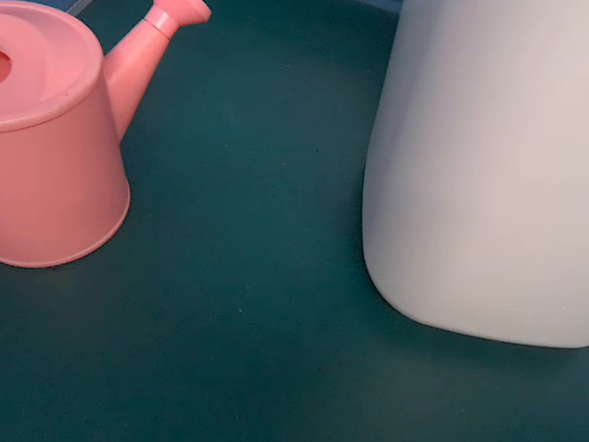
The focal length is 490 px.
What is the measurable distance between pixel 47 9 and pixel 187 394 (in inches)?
8.48

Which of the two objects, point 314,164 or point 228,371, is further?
point 314,164

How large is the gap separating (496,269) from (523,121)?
0.334 ft

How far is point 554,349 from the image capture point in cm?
33.6

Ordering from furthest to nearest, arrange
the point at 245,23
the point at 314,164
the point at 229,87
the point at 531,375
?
1. the point at 245,23
2. the point at 229,87
3. the point at 314,164
4. the point at 531,375

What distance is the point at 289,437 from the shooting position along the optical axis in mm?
292

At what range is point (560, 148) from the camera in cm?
18.2

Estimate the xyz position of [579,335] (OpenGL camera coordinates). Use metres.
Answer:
(0.190, -0.071, -0.304)

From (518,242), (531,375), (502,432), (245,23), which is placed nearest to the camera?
(518,242)

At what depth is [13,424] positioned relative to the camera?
0.286m

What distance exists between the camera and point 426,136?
0.736 feet

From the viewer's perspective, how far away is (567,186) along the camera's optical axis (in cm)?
19.6

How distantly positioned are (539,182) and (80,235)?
268 millimetres

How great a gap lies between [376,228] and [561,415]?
17.1 cm

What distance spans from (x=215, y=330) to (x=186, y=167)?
12.5cm

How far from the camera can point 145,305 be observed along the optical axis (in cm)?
32.6

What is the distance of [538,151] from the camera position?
0.187 meters

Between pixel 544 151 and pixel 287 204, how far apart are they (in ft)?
0.721

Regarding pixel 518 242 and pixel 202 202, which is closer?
pixel 518 242

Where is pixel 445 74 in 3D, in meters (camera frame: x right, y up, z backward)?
(0.065, 0.057, -0.196)

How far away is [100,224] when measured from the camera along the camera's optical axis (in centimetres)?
33.4

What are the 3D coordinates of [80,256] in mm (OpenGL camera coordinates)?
(-131, -20, -338)

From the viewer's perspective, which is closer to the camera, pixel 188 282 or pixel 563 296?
pixel 563 296
